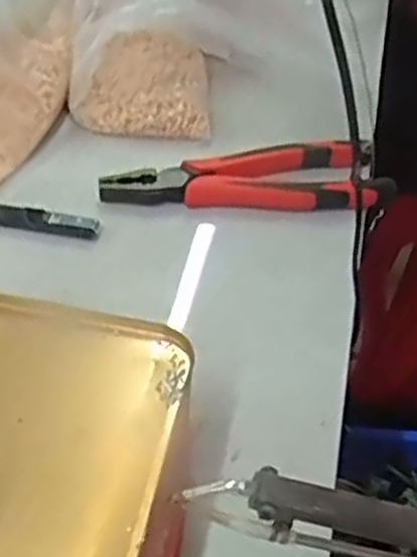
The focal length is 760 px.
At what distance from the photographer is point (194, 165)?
529 millimetres

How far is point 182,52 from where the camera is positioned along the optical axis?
59.9cm

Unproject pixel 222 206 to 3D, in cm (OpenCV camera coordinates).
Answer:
(0.9, -4.9, 51.8)

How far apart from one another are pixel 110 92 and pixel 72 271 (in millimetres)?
169

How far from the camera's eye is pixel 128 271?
49.2cm

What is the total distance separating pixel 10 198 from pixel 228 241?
15.3 centimetres

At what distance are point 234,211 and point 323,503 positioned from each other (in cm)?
28.2

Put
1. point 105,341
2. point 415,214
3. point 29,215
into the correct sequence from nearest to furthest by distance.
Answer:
point 105,341 < point 29,215 < point 415,214

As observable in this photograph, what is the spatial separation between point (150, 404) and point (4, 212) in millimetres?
222

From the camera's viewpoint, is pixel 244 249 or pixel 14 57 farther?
pixel 14 57

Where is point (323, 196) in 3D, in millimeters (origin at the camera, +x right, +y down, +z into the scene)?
(78, -56, 526)

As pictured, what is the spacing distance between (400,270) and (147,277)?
3.701 ft

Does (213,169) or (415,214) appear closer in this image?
(213,169)

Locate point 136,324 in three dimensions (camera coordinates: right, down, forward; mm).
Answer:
(-34, 22, 361)

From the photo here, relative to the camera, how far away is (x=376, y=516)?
26.1 centimetres

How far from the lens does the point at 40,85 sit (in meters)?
0.567

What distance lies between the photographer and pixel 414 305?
5.395 ft

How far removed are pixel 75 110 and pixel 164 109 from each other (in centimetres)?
7.0

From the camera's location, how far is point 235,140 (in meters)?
0.731

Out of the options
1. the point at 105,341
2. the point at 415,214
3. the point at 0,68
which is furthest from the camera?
the point at 415,214

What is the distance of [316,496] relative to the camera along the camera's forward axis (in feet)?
0.854

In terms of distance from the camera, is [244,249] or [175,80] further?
[175,80]

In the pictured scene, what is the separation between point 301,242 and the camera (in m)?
0.504
